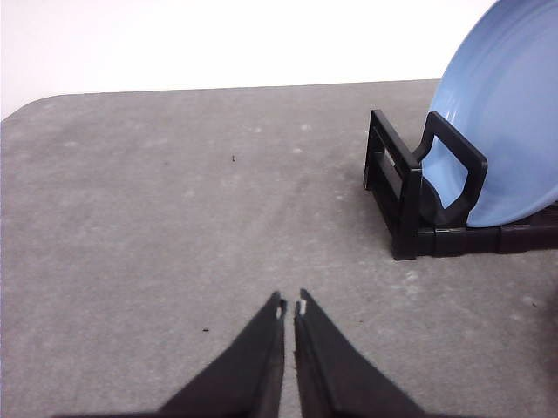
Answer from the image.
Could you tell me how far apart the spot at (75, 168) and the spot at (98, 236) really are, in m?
0.152 metres.

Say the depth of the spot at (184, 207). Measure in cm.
37.9 centimetres.

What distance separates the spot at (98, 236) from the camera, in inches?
13.6 inches.

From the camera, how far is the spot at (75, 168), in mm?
455 millimetres.

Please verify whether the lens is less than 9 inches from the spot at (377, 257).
No.

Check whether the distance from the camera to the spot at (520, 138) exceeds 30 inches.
No.

